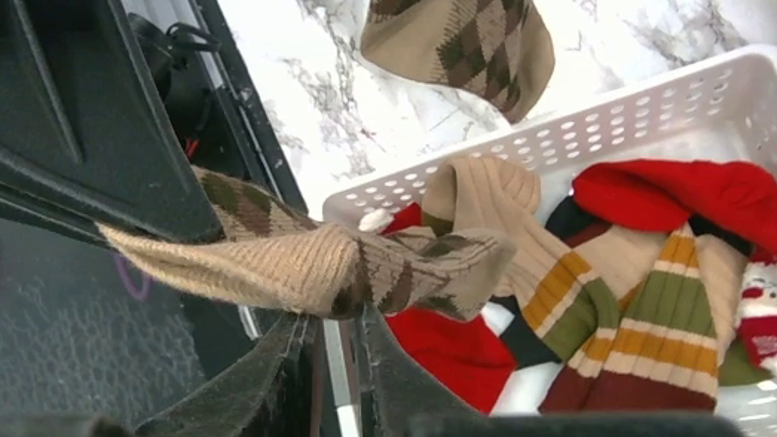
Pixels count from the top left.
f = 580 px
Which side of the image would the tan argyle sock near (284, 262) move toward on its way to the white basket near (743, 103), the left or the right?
Right

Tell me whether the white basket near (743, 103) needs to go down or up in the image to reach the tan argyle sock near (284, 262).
Down

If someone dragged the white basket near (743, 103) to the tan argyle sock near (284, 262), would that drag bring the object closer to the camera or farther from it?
Closer

